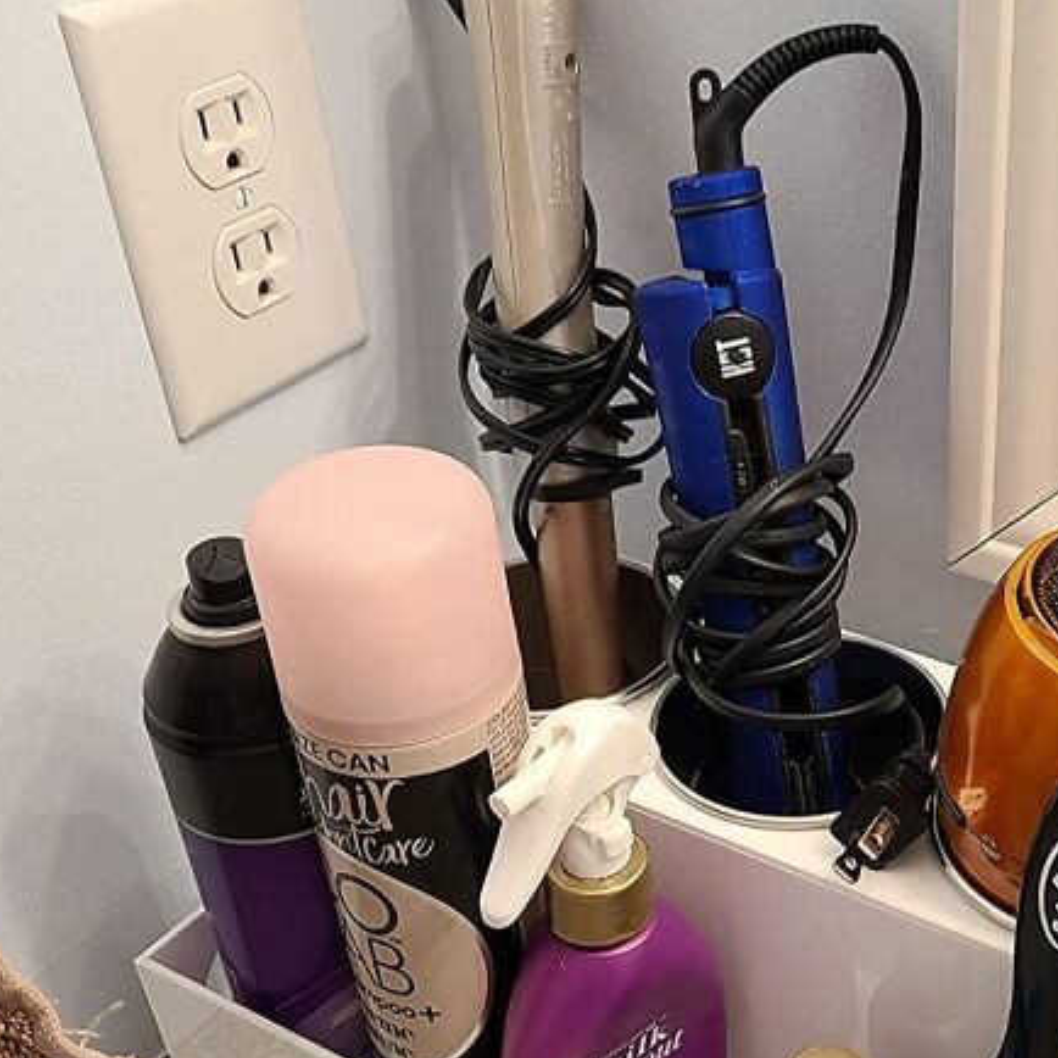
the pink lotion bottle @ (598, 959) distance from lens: 725 millimetres
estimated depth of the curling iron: 783 millimetres
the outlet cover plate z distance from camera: 772 millimetres
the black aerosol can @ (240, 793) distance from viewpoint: 715 millimetres
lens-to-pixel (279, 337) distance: 812 millimetres
